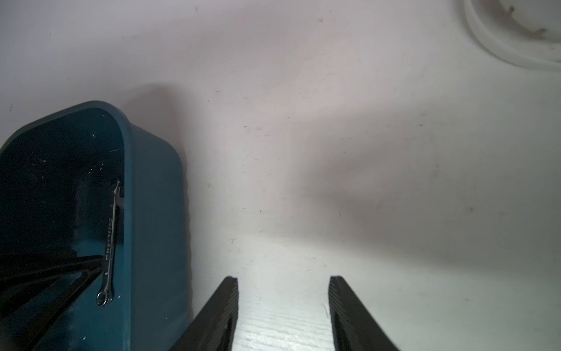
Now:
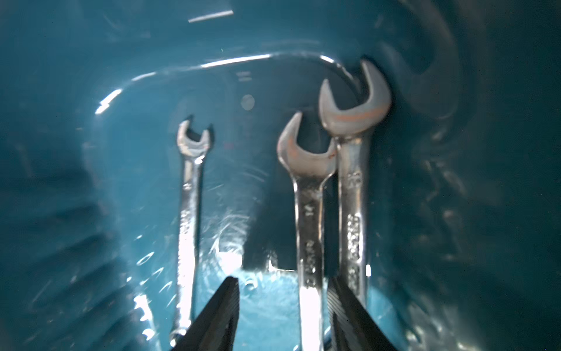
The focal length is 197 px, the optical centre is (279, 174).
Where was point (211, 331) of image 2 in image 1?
on the gripper
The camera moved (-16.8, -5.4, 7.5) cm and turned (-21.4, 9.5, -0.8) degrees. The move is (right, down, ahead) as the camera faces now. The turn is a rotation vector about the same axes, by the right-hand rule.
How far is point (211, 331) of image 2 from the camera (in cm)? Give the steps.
Same point in image 1: it moves with the camera, so can't triangulate
Depth ≈ 6.3 cm
